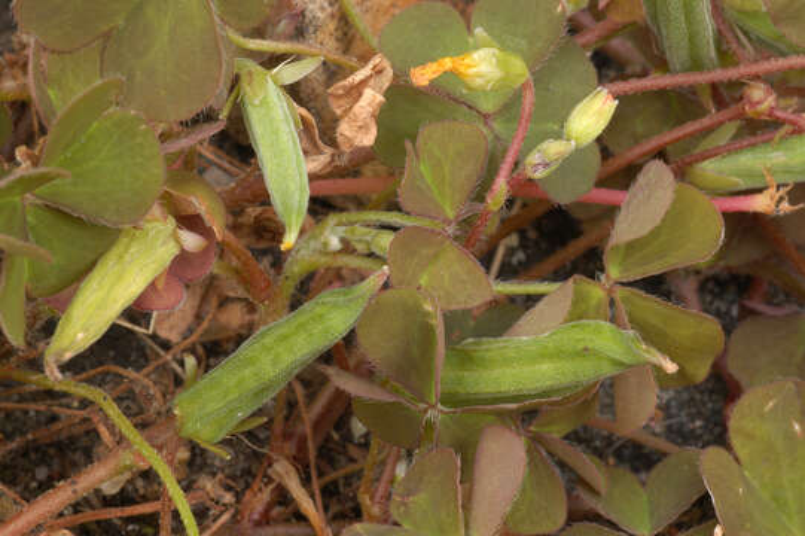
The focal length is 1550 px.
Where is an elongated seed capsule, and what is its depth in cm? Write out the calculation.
Location: (542, 362)
Edge pixels: (444, 380), (655, 350)
Size in the image = √((655 − 444)² + (380 − 350)²) = 213 px
Physical size ≈ 1.2 cm
Depth = focal length × physical size ÷ size in the image = 1550 × 1.2 ÷ 213 = 8.7 cm
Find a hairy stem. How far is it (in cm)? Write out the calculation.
Location: (505, 164)
Edge pixels: (470, 249), (533, 81)
Size in the image = √((533 − 470)² + (249 − 81)²) = 179 px
Physical size ≈ 1.0 cm
Depth = focal length × physical size ÷ size in the image = 1550 × 1.0 ÷ 179 = 8.7 cm
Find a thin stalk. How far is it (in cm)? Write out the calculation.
Location: (621, 195)
Edge pixels: (514, 192), (775, 204)
Size in the image = √((775 − 514)² + (204 − 192)²) = 261 px
Physical size ≈ 1.6 cm
Depth = focal length × physical size ÷ size in the image = 1550 × 1.6 ÷ 261 = 9.5 cm
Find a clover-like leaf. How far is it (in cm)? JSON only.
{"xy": [103, 160], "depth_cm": 8.1}
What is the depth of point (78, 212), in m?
0.081
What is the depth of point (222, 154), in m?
0.107
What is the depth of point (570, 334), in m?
0.086
